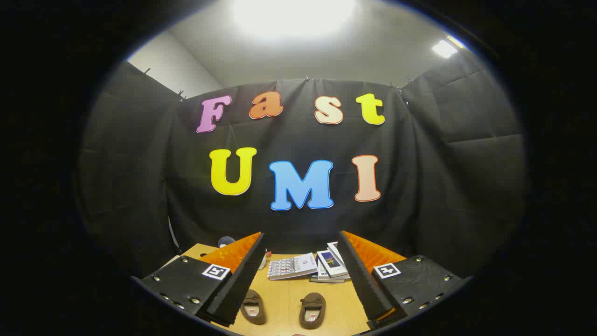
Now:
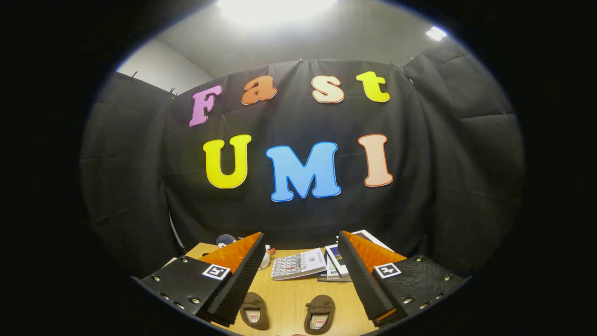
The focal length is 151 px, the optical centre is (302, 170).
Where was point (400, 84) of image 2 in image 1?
[396, 107]
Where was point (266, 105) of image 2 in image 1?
[272, 121]
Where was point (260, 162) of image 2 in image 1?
[263, 174]
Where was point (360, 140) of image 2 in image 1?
[353, 159]
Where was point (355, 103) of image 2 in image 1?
[352, 125]
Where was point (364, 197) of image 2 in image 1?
[354, 210]
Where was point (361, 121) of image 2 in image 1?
[356, 142]
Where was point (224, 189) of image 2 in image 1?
[227, 195]
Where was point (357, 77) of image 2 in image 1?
[357, 99]
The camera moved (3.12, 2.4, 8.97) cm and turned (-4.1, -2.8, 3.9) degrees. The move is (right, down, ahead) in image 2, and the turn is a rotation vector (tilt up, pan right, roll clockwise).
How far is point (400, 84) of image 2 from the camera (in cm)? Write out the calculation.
In image 1: (396, 107)
Lens distortion: too large to triangulate
Depth: about 63.0 cm
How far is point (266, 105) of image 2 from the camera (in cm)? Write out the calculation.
In image 1: (272, 121)
Lens distortion: too large to triangulate
Depth: about 68.5 cm
